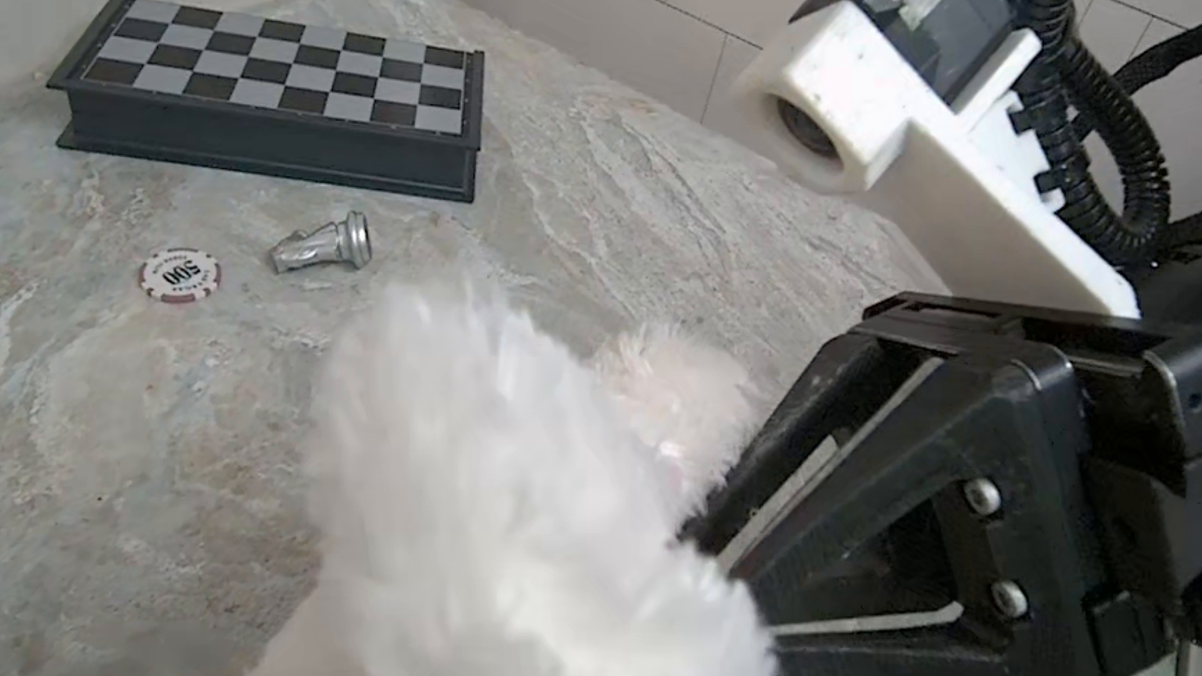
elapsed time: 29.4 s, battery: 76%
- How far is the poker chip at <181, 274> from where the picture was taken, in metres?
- 0.493 m
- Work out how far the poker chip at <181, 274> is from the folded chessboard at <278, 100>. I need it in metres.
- 0.127 m
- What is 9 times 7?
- 63
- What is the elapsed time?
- 29.4 s
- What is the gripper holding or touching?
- The gripper appears to be touching something white and fluffy.
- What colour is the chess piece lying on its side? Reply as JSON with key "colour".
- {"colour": "silver"}
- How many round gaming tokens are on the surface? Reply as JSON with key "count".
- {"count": 1}
